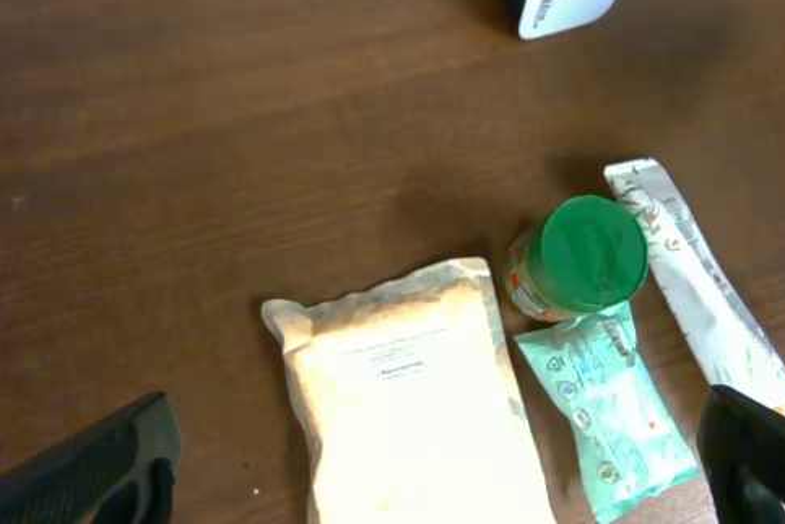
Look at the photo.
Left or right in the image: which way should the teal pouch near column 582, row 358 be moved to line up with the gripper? Left.
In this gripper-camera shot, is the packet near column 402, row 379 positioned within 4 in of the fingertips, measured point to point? No.
